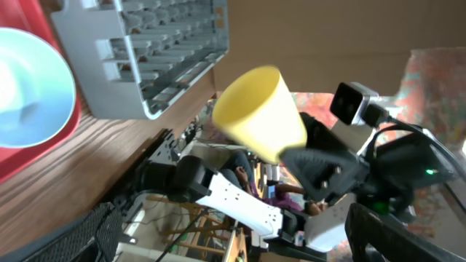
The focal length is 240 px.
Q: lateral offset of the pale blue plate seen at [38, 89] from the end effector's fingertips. Approximately 24.3 cm to the left.
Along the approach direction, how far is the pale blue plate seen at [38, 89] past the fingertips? 21.2 cm.
